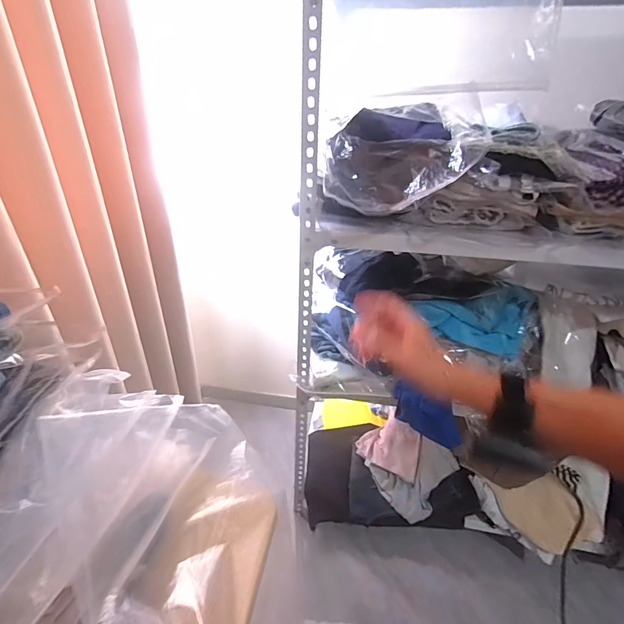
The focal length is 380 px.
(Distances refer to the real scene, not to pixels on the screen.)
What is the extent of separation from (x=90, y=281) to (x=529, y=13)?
32.09 inches

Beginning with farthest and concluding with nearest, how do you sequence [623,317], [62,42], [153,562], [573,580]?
[573,580] > [623,317] > [62,42] > [153,562]

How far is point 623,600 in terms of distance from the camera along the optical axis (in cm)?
106.7

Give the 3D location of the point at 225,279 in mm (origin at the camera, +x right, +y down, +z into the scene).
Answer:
(-358, -136, 1573)

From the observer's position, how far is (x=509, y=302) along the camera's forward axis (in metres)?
0.872

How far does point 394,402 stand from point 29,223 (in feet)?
2.580

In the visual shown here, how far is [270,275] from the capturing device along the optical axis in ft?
5.097

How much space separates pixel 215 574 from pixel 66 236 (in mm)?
599

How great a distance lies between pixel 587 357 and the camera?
857 mm

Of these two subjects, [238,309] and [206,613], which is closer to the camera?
[206,613]

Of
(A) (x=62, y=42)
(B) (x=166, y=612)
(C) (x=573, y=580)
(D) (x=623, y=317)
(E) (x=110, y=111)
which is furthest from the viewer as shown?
(C) (x=573, y=580)

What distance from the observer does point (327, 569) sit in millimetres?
1114

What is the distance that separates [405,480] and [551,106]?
1171mm

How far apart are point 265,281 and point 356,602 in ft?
3.573

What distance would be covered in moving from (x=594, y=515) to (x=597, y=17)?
1272 mm

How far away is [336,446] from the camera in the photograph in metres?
1.267

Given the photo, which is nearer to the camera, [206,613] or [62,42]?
[206,613]

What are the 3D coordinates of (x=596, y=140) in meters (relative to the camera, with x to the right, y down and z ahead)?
(0.602, -0.364, 0.805)

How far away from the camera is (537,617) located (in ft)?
3.490

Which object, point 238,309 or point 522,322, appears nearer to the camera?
point 522,322

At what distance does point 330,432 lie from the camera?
127.5cm

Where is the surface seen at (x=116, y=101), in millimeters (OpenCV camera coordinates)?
(-393, -421, 750)

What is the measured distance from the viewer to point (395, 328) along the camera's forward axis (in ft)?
1.497
